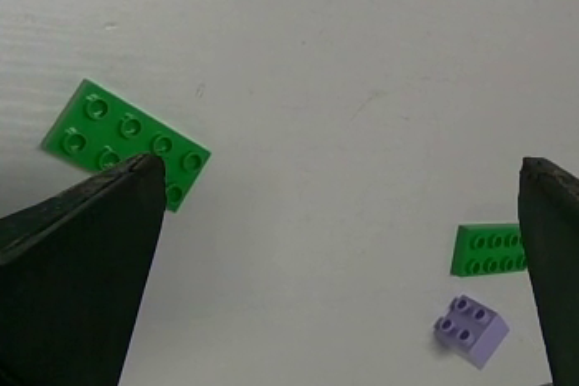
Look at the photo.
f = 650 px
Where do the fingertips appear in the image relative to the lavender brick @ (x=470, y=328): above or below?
Above.
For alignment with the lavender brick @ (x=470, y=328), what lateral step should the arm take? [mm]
Right: 72 millimeters.
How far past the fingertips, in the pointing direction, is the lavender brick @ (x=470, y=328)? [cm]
About 6.2 centimeters.
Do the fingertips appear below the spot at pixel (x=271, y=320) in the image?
No.
